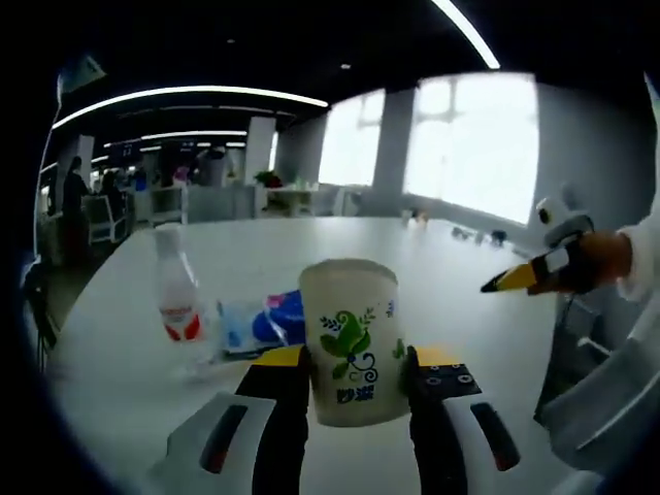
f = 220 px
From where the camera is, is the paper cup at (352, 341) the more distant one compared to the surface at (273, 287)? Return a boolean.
False
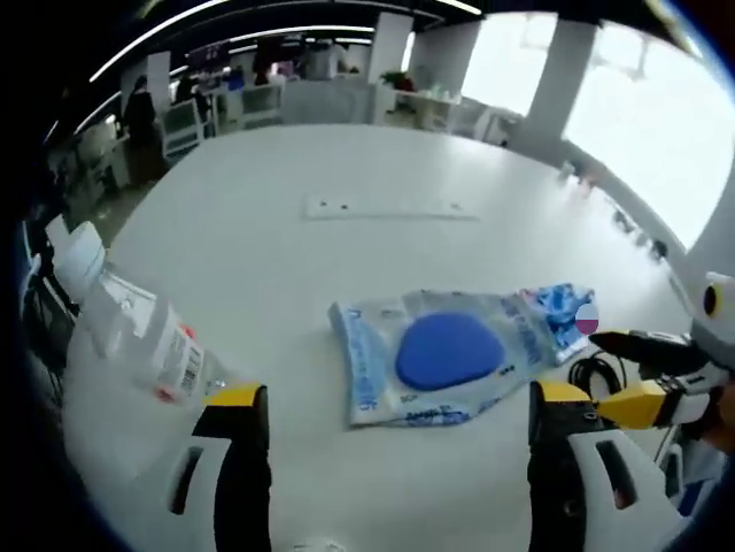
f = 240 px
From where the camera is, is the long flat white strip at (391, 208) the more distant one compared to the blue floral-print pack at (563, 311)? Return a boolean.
True
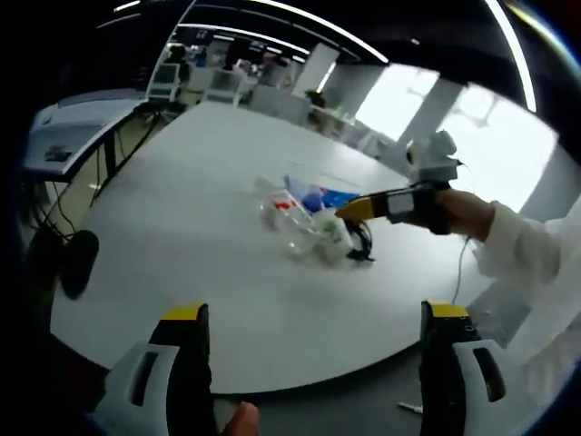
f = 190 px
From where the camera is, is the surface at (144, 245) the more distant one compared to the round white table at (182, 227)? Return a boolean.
False
